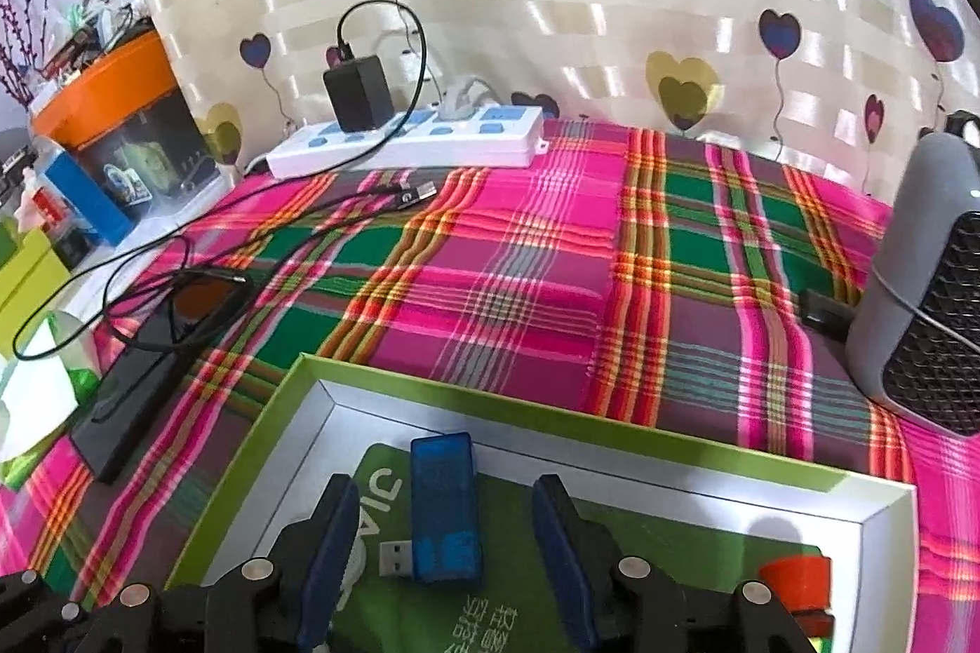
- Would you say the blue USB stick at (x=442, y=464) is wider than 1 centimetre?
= Yes.
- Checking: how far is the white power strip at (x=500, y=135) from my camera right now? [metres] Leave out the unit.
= 0.28
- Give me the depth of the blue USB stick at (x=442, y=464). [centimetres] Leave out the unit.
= 14
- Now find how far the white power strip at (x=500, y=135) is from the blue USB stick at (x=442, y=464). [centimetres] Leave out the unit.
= 25
